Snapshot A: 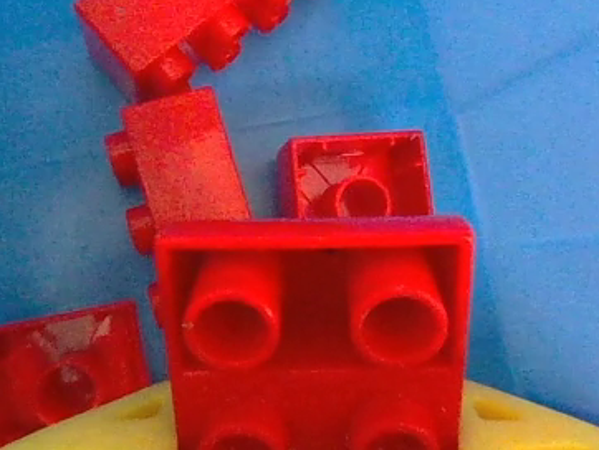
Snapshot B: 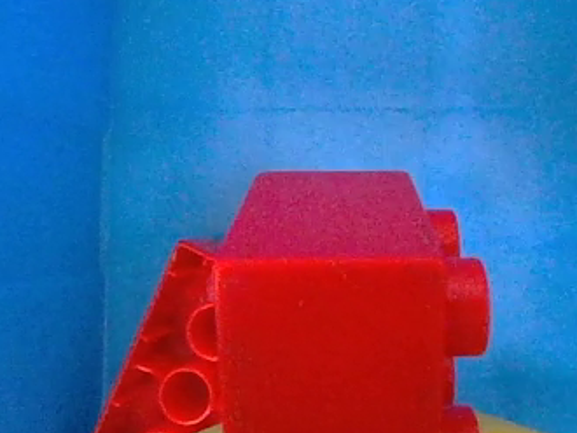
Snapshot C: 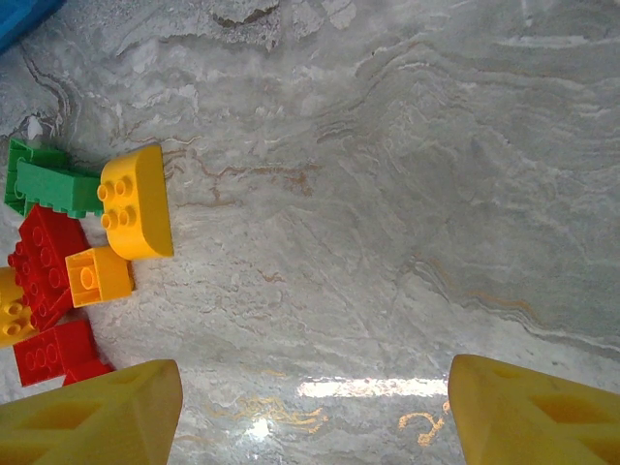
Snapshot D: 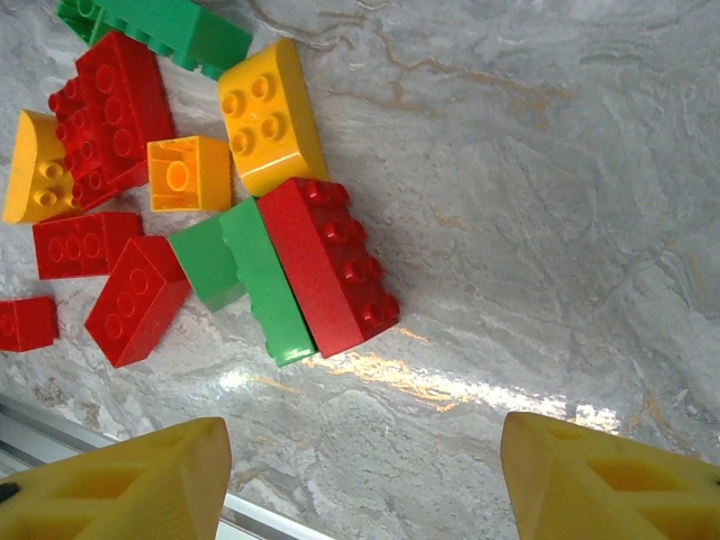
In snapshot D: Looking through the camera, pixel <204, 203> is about 7.4 inches away.
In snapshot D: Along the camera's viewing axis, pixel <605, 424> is 5.8 inches out.
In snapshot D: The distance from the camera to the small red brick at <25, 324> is 10.5 inches.
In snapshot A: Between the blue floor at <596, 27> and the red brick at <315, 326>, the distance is 3.4 inches.
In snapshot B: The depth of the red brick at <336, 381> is 2.4 inches.
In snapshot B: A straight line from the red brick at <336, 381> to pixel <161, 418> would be 4.3 inches long.
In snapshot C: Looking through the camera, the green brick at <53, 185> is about 8.5 inches away.
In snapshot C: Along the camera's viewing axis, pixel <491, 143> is 5.1 inches out.
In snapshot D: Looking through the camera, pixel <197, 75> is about 8.3 inches away.
